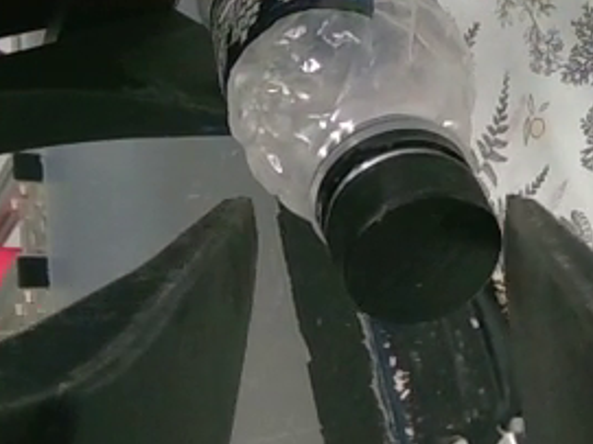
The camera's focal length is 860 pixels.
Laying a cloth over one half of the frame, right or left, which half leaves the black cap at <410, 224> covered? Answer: right
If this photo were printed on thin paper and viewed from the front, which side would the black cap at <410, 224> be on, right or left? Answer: right
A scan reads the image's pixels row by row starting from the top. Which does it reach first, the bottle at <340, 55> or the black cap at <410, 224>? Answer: the bottle
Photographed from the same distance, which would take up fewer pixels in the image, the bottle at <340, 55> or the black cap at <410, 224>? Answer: the black cap
